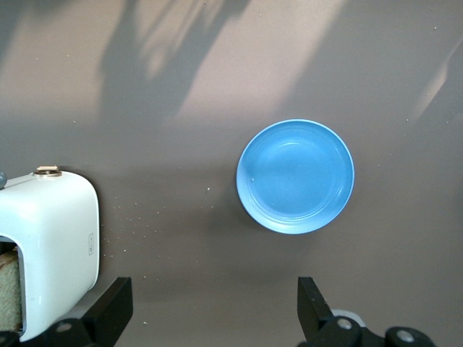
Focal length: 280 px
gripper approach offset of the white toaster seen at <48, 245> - 19.8 cm.
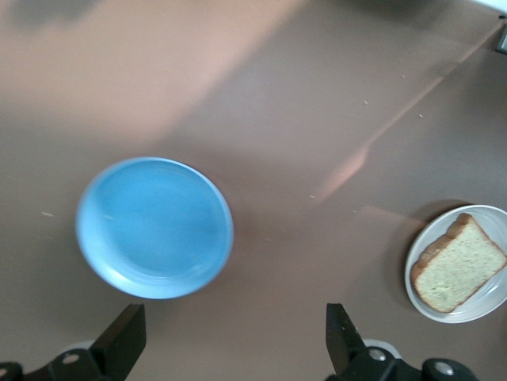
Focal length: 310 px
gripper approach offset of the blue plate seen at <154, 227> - 26.3 cm.
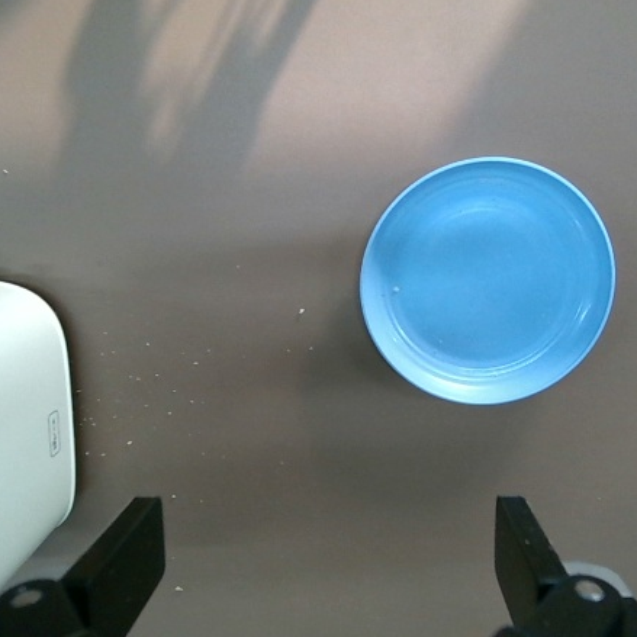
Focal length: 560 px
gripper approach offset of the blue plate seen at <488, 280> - 30.1 cm.
